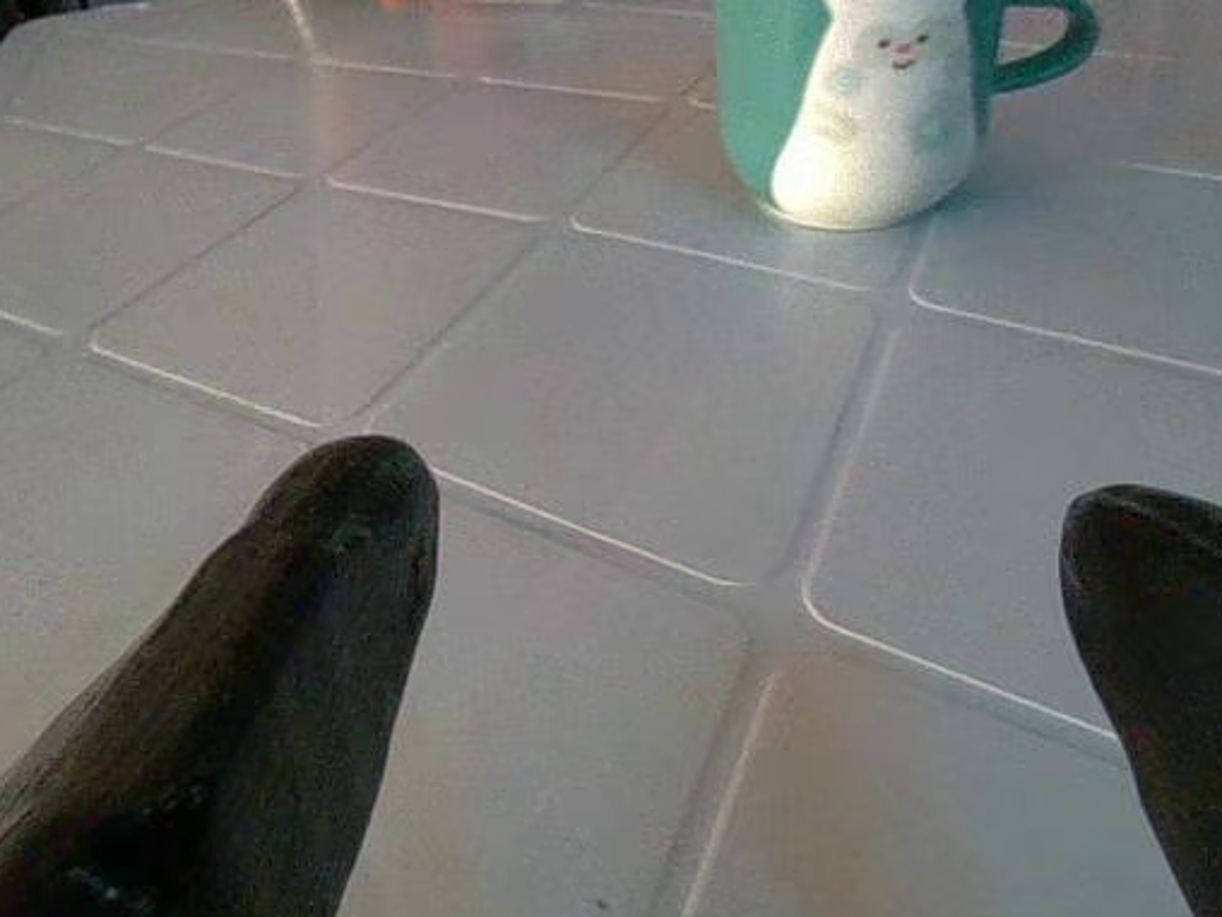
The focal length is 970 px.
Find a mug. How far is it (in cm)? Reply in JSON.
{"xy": [884, 34], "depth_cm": 22.5}
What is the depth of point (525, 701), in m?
0.158
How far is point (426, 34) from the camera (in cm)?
45.8
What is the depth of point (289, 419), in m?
0.224
